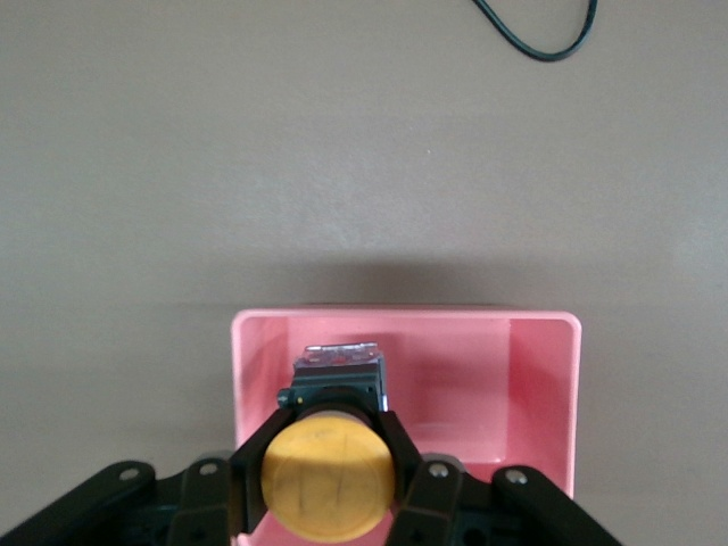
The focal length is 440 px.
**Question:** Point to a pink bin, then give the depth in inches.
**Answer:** <536, 375>, 8.6 inches

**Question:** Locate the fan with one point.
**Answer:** no fan in this image

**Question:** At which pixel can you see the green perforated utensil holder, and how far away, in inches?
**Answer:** not in the image

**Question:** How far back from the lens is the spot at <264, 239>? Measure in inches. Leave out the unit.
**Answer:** 9.9

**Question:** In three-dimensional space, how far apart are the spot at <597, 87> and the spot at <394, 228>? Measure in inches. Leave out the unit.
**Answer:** 5.4

